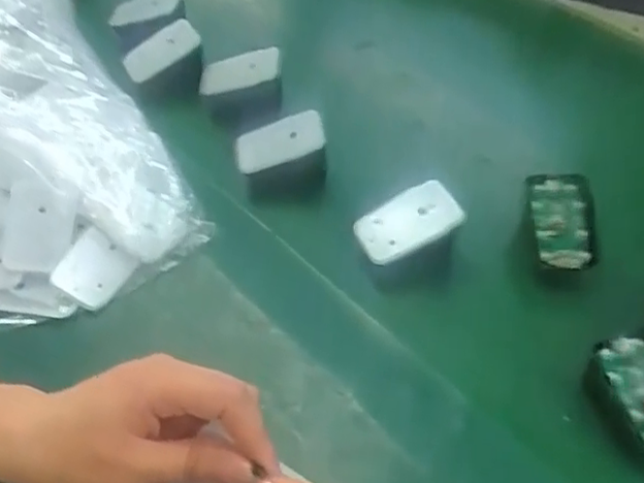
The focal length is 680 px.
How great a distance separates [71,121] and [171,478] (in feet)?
0.933

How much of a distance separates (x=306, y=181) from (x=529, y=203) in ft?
0.513

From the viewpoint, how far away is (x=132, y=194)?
463 millimetres

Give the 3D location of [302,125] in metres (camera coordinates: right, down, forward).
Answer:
(-0.014, -0.082, 0.484)

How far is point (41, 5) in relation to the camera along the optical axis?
526 mm

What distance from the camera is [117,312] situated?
434 mm

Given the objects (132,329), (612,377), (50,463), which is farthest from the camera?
(132,329)

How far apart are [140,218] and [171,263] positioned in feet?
0.125

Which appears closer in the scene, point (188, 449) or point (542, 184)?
point (188, 449)

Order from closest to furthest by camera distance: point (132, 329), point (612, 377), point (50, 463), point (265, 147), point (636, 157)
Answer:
point (50, 463)
point (612, 377)
point (132, 329)
point (265, 147)
point (636, 157)

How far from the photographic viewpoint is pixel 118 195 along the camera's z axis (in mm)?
457

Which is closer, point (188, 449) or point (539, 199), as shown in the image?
point (188, 449)

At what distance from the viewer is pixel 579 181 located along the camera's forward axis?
470mm

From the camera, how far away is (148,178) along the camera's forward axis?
1.546ft

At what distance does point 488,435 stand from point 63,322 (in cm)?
26.9

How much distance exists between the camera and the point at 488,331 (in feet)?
1.433

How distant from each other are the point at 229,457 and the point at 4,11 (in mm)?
406

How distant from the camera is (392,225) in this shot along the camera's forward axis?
17.73 inches

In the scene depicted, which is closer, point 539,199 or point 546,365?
point 546,365

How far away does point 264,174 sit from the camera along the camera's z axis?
0.511 metres

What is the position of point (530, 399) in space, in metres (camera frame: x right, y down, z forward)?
(0.122, 0.093, 0.408)

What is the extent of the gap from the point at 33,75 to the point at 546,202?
14.40 inches

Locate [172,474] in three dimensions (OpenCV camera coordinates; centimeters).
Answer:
(-6.4, 9.9, 28.8)
